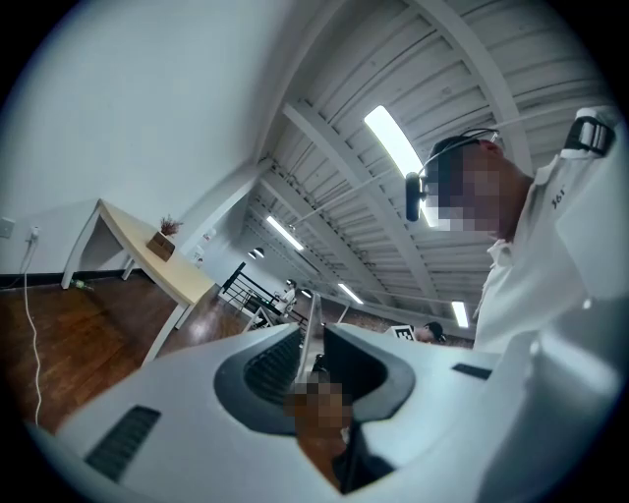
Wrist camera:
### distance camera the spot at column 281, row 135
around 1.95 metres

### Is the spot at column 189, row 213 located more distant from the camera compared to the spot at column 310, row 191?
nope

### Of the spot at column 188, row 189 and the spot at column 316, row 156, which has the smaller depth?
the spot at column 188, row 189

